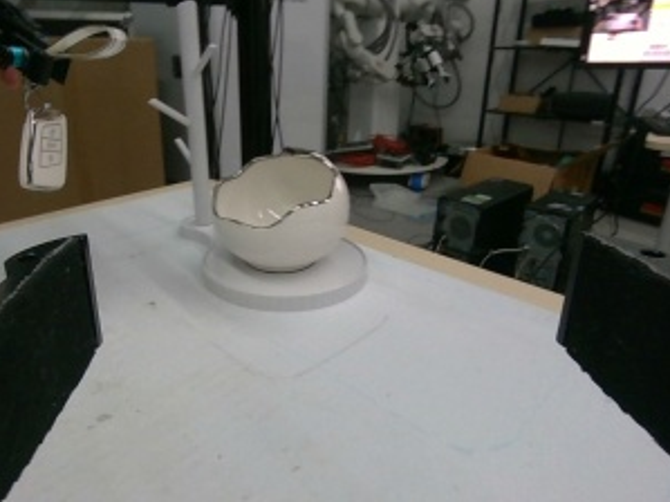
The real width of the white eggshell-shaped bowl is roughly 12.9 cm.
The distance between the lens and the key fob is 38.0 cm.
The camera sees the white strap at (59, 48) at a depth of 37.6 cm.
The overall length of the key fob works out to 6.6 cm.
